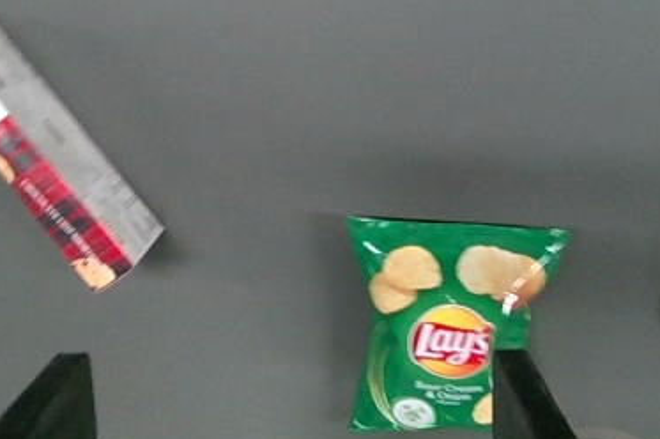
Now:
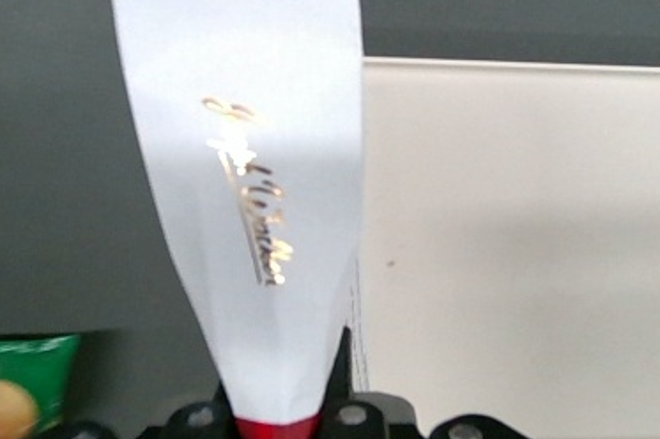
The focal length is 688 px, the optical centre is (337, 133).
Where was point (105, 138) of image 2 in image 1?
[571, 86]
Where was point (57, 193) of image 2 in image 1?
[528, 124]
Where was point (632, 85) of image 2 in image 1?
out of view
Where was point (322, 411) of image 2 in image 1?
on the gripper
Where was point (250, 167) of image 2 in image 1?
out of view
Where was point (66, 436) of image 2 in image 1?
on the gripper
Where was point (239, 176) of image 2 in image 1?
out of view
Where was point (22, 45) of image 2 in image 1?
[520, 10]
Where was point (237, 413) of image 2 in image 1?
on the gripper
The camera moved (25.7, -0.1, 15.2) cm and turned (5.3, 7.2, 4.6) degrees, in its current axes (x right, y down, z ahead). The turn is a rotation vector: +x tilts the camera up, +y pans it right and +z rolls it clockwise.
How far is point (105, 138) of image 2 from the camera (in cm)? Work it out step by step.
Match in image 1: (571, 86)
Lens distortion: small
With the camera's turn undone = (571, 86) rotated by (-5.3, -7.2, -4.6) degrees = (476, 136)
Shift in x = 476 - 105 = 371 px
Pixels from centre = 476 - 337 = 139 px
Depth = (focal length × move right - pixels from centre × move ahead) / shift = (688 × 25.7 - 139 × 15.2) / 371 = (17681.6 - 2112.8) / 371 = 15568.8 / 371 = 42.0 cm
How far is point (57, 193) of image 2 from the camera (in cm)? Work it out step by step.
Match in image 1: (528, 124)
Lens distortion: small
With the camera's turn undone = (528, 124) rotated by (-5.3, -7.2, -4.6) degrees = (439, 176)
Shift in x = 439 - 57 = 382 px
Pixels from centre = 439 - 337 = 102 px
Depth = (focal length × move right - pixels from centre × move ahead) / shift = (688 × 25.7 - 102 × 15.2) / 382 = (17681.6 - 1550.4) / 382 = 16131.2 / 382 = 42.2 cm
